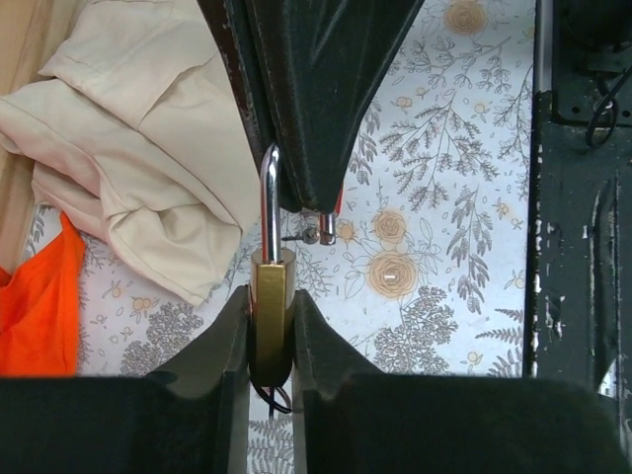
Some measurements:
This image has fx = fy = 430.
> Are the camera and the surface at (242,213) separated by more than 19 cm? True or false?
true
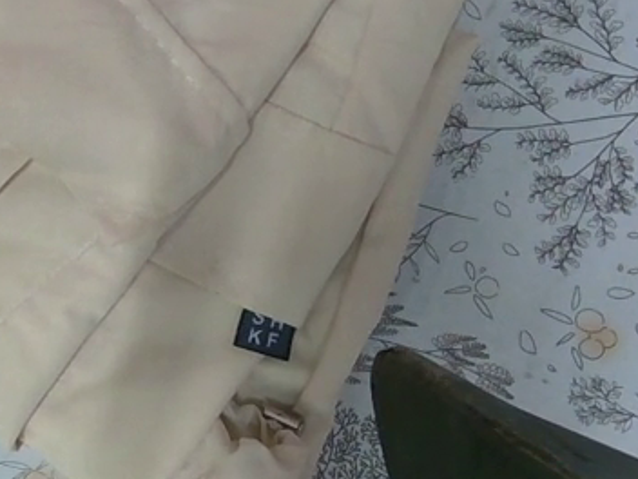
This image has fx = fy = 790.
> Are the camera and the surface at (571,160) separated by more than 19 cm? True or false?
true
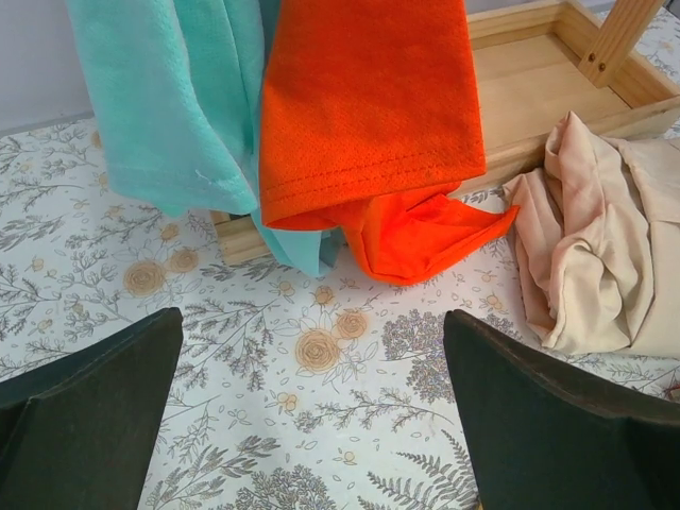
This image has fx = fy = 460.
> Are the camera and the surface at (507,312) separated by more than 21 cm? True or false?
true
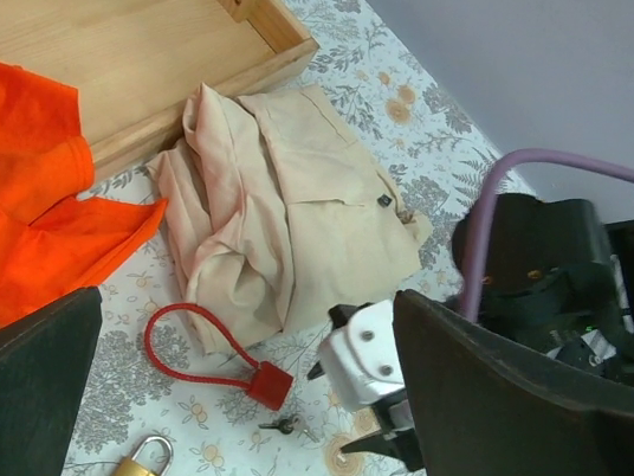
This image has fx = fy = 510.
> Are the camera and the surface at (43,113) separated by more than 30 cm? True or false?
true
